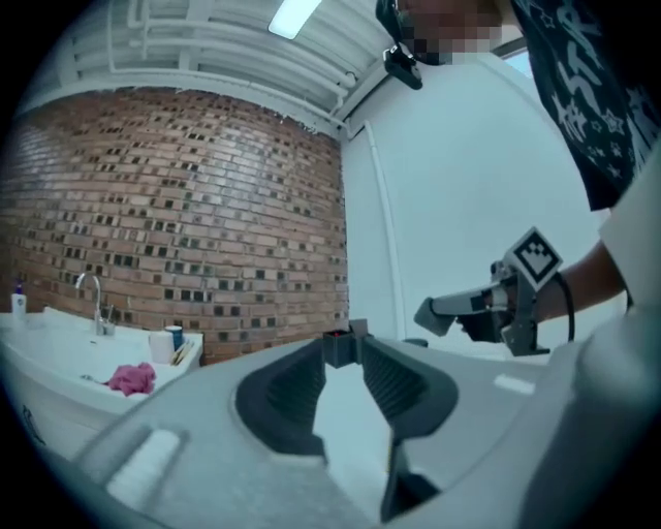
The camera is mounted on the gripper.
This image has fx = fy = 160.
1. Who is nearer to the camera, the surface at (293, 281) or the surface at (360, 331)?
the surface at (360, 331)
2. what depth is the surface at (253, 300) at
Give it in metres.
0.688 m
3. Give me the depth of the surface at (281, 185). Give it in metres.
0.875 m
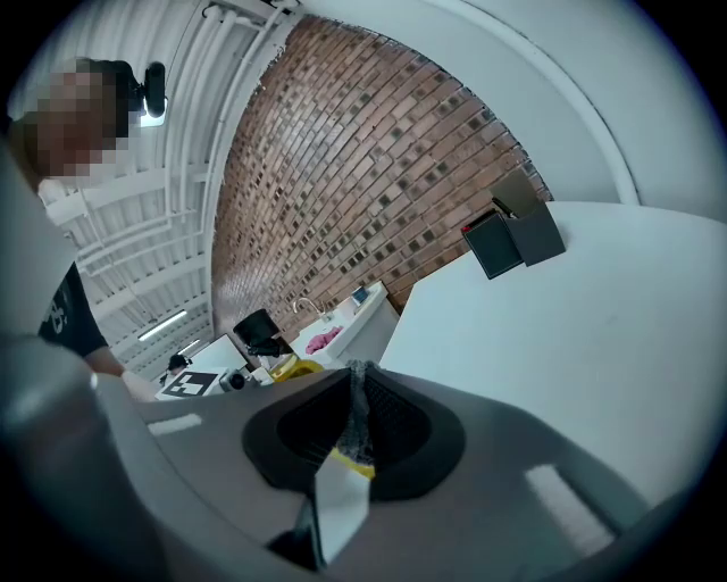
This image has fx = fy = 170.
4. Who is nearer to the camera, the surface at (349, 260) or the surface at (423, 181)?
the surface at (423, 181)
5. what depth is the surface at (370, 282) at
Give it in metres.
0.914 m
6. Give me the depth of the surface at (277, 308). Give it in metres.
1.520 m
